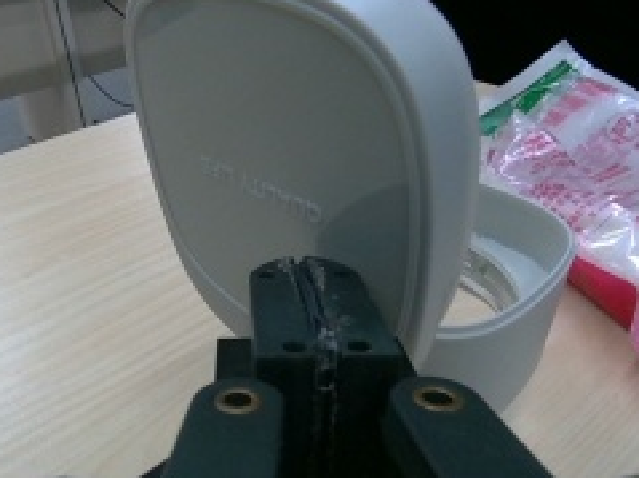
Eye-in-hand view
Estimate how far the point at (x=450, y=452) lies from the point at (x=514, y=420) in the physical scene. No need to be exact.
19 centimeters.
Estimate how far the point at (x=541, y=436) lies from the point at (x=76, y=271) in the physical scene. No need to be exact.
25 centimeters.
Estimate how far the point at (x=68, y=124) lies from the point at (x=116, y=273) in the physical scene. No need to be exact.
153 centimeters.
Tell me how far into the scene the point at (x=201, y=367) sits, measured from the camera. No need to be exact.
26 centimeters.
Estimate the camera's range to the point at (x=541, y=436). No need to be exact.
23 centimeters.
